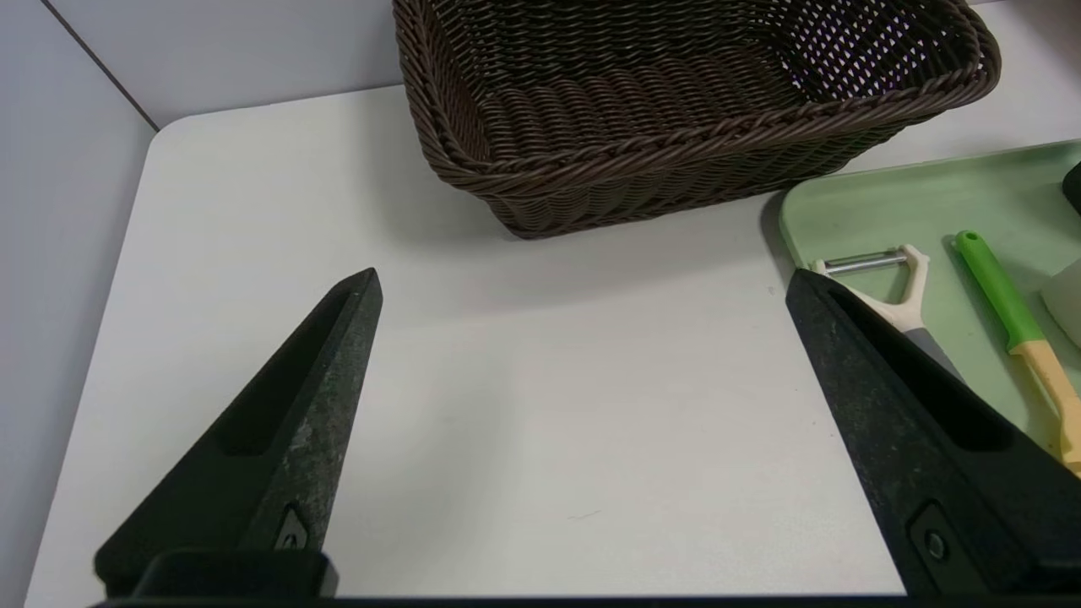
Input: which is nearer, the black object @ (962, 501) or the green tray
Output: The black object, it seems.
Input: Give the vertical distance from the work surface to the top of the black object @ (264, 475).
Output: It reaches 8.9 inches.
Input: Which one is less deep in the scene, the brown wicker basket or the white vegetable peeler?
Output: The white vegetable peeler is the nearer one.
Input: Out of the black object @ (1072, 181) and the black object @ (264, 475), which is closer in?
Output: The black object @ (264, 475) is in front.
